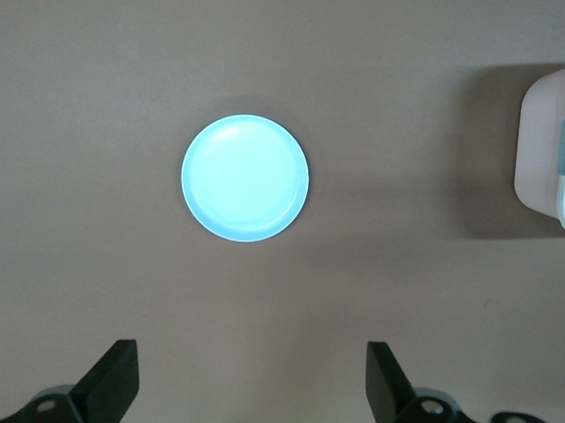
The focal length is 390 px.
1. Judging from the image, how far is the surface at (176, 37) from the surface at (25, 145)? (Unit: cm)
27.7
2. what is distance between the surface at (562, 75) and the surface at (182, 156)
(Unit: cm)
50.9
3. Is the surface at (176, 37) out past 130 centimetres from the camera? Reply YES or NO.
NO
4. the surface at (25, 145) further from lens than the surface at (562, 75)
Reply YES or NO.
YES
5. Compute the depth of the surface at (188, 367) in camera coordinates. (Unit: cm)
64.0
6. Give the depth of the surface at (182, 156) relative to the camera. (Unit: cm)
57.8
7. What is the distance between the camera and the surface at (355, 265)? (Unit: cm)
61.2
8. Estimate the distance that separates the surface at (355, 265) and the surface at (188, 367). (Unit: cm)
32.5
